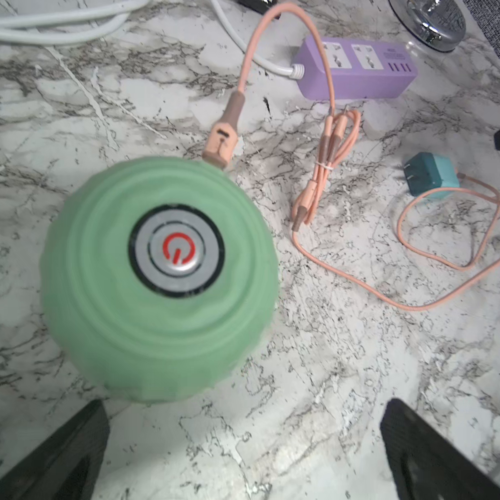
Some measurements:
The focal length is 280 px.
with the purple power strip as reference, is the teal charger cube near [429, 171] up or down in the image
down
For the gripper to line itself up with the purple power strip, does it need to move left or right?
right
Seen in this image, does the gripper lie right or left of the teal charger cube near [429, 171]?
left
